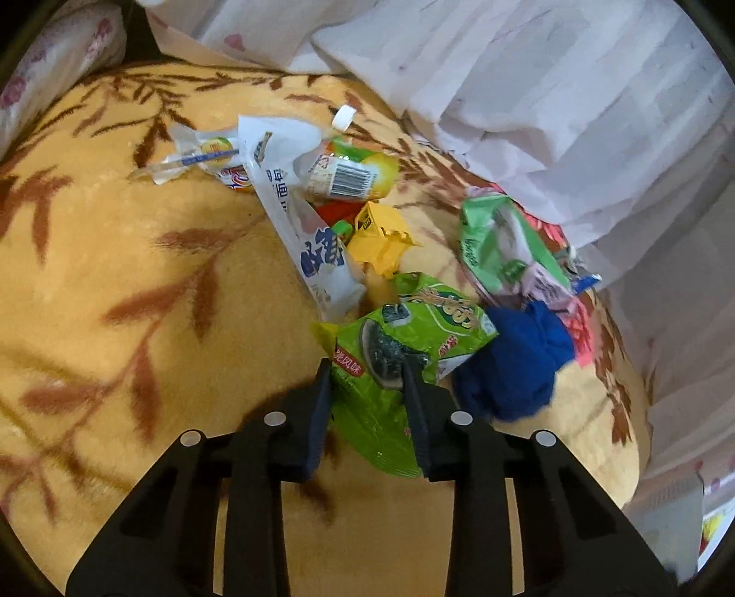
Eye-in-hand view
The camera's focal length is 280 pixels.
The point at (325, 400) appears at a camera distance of 9.6 centimetres.
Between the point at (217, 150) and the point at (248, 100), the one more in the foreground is the point at (217, 150).
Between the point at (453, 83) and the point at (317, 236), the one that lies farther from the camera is the point at (453, 83).
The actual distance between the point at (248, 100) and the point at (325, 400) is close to 32.4 centimetres.
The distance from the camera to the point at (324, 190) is 16.1 centimetres.
